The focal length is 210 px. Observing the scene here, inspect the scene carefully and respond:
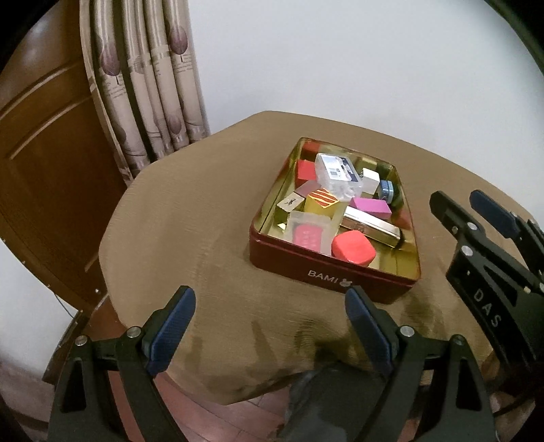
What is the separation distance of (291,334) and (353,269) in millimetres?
82

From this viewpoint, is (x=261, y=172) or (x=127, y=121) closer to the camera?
(x=261, y=172)

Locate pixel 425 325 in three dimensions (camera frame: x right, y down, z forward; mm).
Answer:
(166, 105, 161)

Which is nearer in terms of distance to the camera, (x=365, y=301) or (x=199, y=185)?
(x=365, y=301)

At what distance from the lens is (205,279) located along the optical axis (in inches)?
8.01

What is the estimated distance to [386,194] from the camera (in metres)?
0.306

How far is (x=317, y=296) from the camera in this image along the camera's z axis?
19.9cm

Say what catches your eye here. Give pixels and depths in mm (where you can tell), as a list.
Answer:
- small worktop (190, 238): 241 mm
- panelled wooden door (44, 163)
- plain white wall (340, 61): 454 mm

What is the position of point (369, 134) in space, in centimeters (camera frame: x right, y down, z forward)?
(28.4, -26.8, 51.1)

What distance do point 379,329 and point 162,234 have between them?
0.255 meters

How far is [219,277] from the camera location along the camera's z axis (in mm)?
206

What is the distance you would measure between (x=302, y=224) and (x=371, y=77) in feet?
1.770

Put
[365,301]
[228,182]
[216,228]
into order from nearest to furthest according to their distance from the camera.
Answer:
[365,301] → [216,228] → [228,182]

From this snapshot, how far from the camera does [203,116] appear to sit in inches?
31.48

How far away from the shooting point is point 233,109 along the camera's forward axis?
740 mm

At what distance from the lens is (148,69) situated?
1.604 feet

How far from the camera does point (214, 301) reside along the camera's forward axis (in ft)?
0.617

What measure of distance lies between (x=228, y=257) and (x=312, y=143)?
0.810 ft
